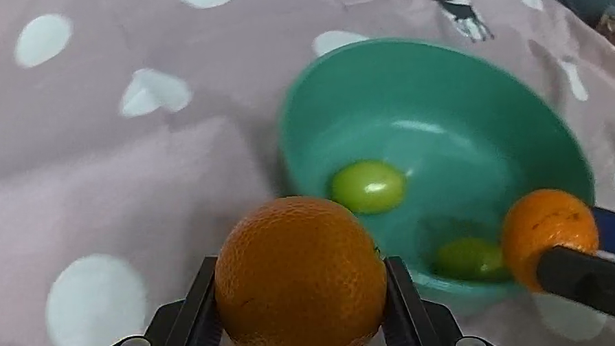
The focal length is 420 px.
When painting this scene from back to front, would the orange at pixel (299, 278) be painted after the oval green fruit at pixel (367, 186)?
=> yes
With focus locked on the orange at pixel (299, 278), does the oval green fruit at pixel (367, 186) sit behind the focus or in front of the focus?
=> behind the focus
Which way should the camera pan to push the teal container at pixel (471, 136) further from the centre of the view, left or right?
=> left
